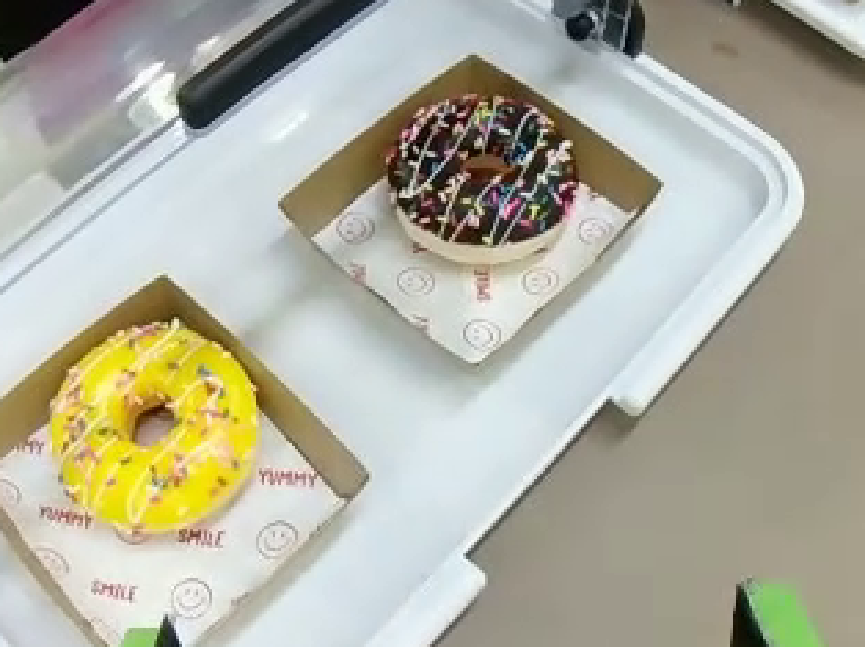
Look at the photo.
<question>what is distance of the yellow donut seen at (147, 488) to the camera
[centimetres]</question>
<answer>Roughly 39.8 cm from the viewpoint.</answer>
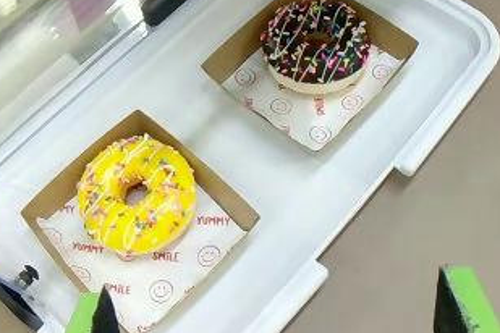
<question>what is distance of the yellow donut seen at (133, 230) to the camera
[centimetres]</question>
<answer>Roughly 41.9 cm from the viewpoint.</answer>
